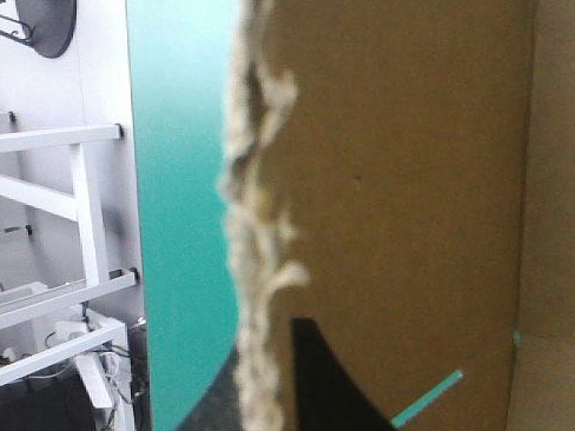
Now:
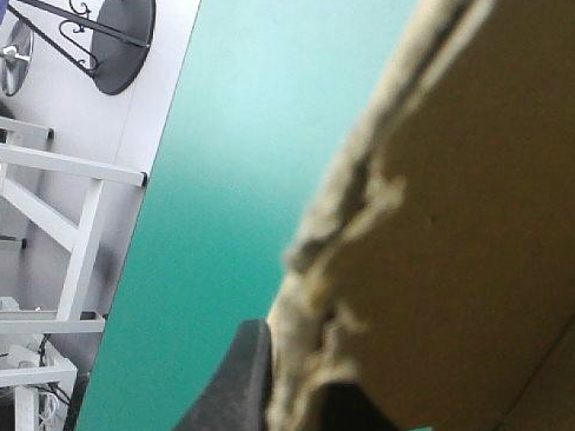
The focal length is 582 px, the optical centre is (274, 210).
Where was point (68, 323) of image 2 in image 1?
[100, 286]
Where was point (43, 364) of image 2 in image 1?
[91, 329]
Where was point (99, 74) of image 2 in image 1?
[37, 40]
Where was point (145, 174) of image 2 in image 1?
[119, 125]
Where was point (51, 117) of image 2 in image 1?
[6, 100]
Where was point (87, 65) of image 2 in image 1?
[22, 35]
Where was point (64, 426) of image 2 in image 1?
[131, 377]
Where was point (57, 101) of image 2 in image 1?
[5, 82]
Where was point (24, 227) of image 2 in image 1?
[23, 214]
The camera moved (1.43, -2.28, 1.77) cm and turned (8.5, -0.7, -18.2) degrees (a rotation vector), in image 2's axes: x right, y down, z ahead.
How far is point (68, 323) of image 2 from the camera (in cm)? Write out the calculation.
Match in image 1: (100, 286)
Lens distortion: small
Without the rotation = (100, 286) rotated by (-8.5, 0.7, 18.2) degrees = (75, 315)
Parallax in y = 315 - 323 = -8 px, too small to triangulate
Depth by eye ~ 204.1 cm
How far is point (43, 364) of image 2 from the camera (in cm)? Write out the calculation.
Match in image 1: (91, 329)
Lens distortion: small
Without the rotation = (91, 329) rotated by (-8.5, 0.7, 18.2) degrees = (50, 355)
Parallax in y = 355 - 364 = -9 px, too small to triangulate
Depth by eye ~ 208.1 cm
